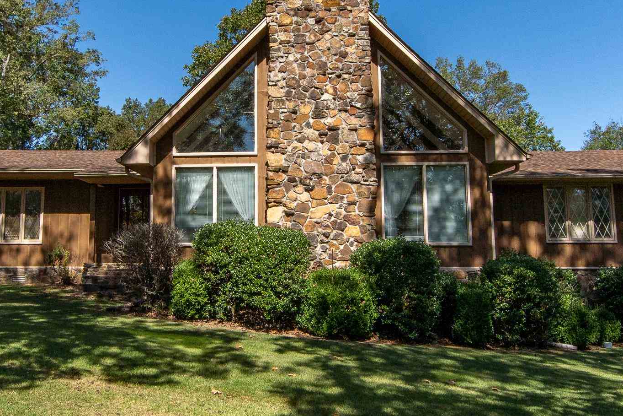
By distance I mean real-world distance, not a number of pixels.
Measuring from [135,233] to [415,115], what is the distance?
6273mm

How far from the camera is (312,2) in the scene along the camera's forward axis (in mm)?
11257

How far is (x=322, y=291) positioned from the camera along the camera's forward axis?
9.08m

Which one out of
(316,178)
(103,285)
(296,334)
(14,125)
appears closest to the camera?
(296,334)

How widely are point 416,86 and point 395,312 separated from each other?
5.26 meters

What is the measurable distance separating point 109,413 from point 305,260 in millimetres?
5257

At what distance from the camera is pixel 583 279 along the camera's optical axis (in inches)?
481

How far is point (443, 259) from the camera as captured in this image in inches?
465

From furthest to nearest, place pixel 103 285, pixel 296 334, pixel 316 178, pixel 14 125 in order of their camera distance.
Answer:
1. pixel 14 125
2. pixel 103 285
3. pixel 316 178
4. pixel 296 334

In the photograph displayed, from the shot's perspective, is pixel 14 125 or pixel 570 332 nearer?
pixel 570 332

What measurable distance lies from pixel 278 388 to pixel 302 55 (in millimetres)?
7303

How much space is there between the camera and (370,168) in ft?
36.6

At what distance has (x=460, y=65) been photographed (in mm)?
42786

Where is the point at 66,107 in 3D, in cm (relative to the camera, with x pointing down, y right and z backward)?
(-598, -1461, -3157)

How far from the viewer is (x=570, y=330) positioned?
983 cm

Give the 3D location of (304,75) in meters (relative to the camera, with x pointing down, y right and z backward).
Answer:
(-2.70, -0.18, -11.19)

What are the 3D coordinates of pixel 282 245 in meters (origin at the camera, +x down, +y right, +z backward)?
(0.60, -0.53, -9.40)

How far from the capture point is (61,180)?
1525cm

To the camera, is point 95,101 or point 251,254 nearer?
point 251,254

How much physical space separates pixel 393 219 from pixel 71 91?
26.7 m

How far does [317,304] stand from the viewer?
9.12 m

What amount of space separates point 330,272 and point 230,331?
189 cm

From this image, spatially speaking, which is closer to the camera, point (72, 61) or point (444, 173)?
point (444, 173)
